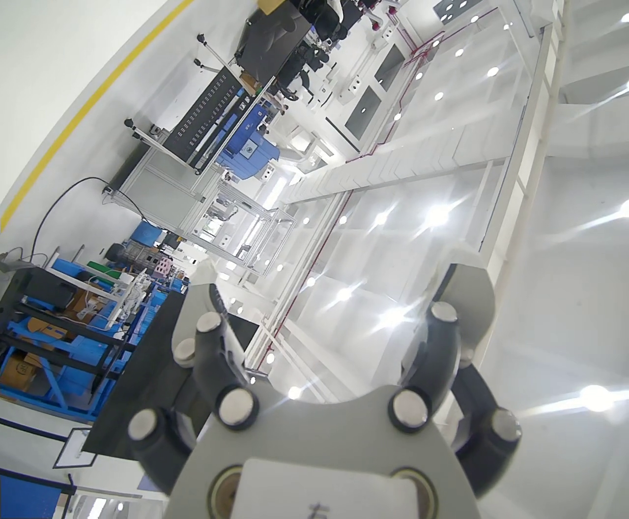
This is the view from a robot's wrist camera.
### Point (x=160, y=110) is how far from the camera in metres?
2.48

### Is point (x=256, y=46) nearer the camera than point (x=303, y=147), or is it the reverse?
point (x=256, y=46)

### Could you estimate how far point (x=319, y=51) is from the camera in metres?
3.63

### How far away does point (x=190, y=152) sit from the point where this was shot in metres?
2.47

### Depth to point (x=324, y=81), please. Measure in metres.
4.36

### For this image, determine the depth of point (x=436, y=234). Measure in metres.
3.55

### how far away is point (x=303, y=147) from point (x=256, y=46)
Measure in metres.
3.10

